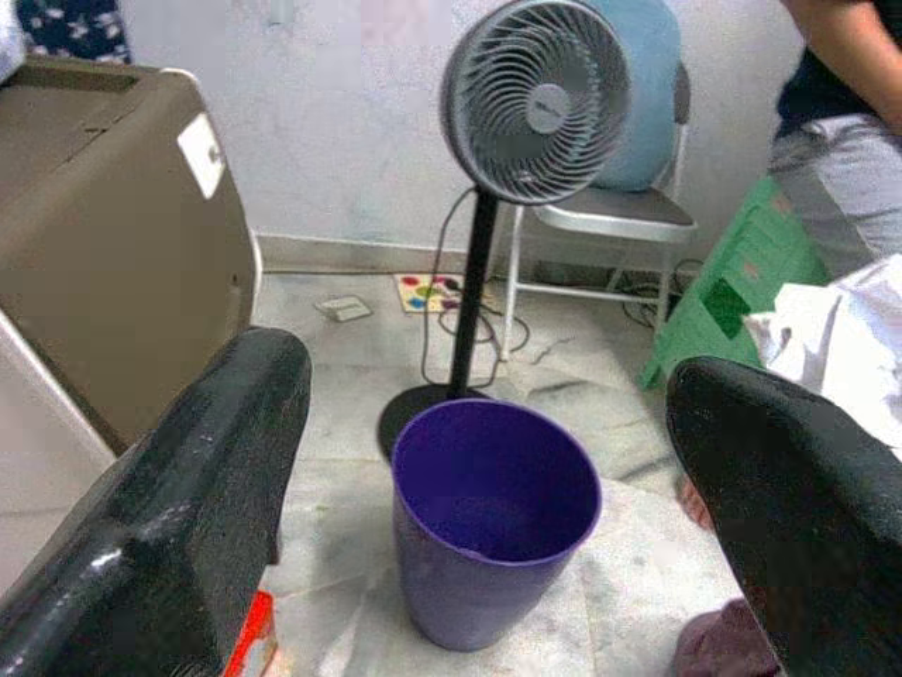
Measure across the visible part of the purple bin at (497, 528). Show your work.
Physical size: about 32.8 cm
Edges: (494, 402), (500, 637)
Size in pixels = sqrt((500 - 494)^2 + (637 - 402)^2) = 235 px
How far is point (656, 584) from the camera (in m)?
0.97
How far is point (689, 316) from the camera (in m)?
1.25
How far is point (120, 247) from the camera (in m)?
0.31
